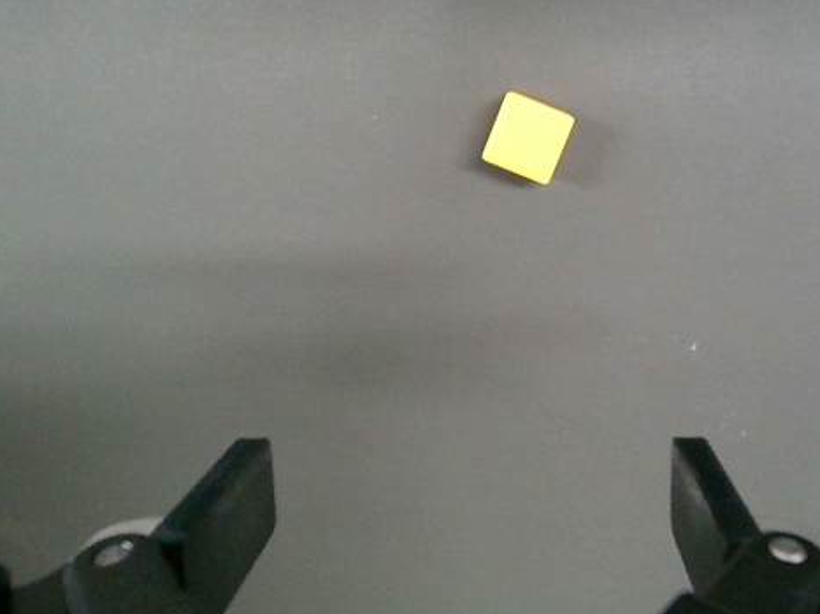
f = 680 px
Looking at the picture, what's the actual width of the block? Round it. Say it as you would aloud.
five centimetres

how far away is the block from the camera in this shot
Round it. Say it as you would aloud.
forty-seven centimetres

